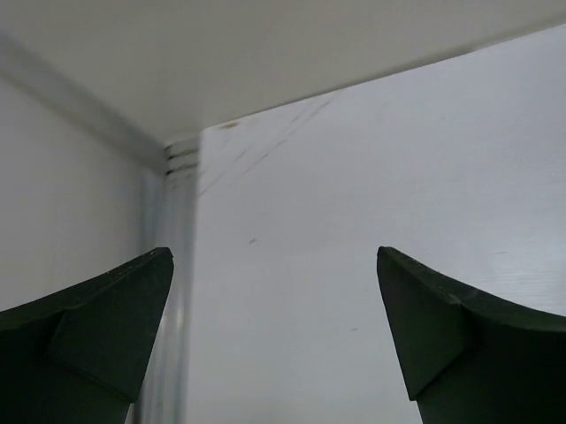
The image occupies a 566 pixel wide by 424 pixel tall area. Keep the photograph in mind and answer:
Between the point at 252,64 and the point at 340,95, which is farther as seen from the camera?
the point at 340,95

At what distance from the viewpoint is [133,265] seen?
0.117 metres

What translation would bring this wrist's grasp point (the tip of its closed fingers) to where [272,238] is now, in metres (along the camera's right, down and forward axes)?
(-0.012, 0.013, 0.327)

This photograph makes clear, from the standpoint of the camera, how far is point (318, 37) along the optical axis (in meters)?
0.426

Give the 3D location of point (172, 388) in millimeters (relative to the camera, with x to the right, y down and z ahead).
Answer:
(-155, 236, 472)

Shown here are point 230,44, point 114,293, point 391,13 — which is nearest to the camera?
point 114,293

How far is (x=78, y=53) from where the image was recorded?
0.423m

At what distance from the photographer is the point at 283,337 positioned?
0.427 meters

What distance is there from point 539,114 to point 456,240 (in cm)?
17.9

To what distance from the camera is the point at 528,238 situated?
0.363 metres

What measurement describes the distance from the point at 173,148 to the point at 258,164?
0.194 meters

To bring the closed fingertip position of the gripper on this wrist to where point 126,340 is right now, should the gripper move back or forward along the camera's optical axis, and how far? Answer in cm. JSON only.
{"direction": "back", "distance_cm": 4.3}

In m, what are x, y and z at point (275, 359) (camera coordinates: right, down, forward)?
(-0.012, 0.175, 0.421)

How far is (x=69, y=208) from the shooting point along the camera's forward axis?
0.484 metres

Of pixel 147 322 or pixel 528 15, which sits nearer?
pixel 147 322

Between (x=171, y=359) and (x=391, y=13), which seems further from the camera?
(x=171, y=359)

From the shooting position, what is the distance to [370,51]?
1.484ft

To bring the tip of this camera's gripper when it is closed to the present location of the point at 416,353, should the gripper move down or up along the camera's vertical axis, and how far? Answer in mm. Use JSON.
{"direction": "down", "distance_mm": 25}

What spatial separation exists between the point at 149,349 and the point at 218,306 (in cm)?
35.9

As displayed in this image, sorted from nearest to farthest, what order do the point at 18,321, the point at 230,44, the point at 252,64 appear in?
the point at 18,321 < the point at 230,44 < the point at 252,64

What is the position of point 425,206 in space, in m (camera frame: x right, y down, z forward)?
(0.168, -0.013, 0.414)

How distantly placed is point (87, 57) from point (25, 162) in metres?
0.154

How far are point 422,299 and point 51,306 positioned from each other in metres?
0.098

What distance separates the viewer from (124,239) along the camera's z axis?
0.574 meters

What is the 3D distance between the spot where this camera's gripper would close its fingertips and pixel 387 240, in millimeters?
297

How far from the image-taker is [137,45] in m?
0.418

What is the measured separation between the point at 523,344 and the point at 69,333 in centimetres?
9.2
